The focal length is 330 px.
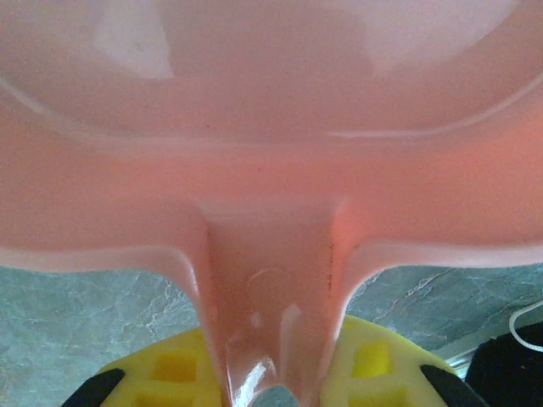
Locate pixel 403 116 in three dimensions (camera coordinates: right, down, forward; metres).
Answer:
(0.030, -0.019, 0.072)

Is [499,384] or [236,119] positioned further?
[499,384]

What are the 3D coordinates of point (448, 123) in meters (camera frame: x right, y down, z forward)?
(0.039, -0.018, 0.072)

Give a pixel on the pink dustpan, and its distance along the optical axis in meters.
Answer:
(271,170), 0.068 meters

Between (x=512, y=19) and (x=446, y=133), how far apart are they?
0.91 inches

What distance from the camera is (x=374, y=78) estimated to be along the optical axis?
6.9 cm

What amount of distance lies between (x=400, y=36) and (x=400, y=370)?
0.208 ft

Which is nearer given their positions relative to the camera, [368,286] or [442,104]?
[442,104]

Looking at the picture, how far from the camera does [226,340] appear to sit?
70 millimetres

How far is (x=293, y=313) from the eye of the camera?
2.65 inches

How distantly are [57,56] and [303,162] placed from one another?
0.172ft

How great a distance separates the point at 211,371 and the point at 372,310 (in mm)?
107

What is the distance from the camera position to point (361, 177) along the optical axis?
0.214ft

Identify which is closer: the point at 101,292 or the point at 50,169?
the point at 50,169

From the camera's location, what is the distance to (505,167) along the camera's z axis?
0.203 feet

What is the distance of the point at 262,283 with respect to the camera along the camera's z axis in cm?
6.4

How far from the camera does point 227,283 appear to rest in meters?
0.064

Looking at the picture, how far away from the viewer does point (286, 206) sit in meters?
0.059
